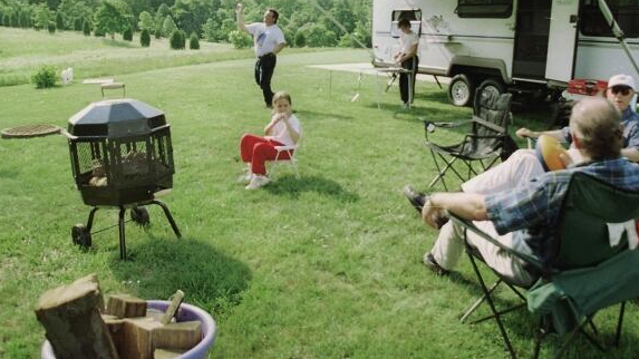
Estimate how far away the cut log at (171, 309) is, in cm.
214.5
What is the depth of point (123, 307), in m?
2.201
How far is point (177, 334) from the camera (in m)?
2.031
